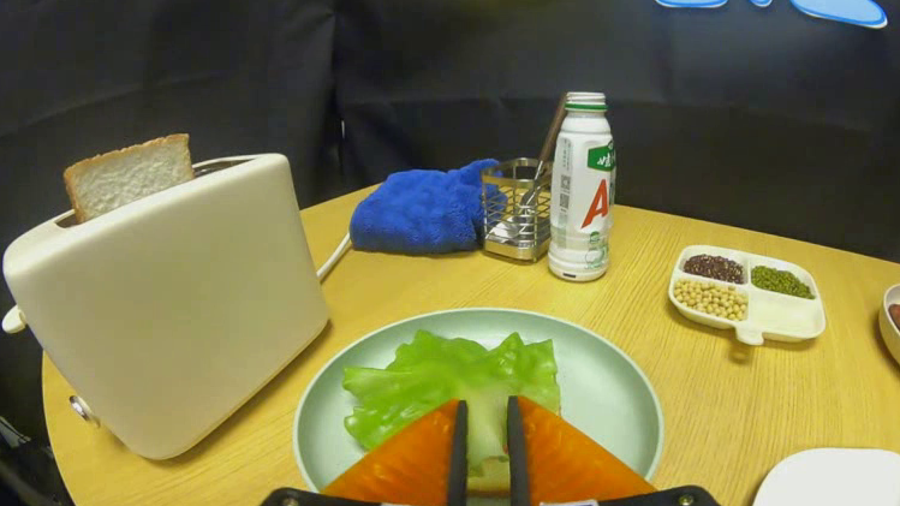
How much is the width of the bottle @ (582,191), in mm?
58 mm

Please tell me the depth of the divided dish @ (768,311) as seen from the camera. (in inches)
11.0 in

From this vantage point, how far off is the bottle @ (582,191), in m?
0.343 m

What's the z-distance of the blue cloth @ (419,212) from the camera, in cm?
44.8 cm

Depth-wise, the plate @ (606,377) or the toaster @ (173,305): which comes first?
the toaster

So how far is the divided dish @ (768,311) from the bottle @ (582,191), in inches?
8.4 in

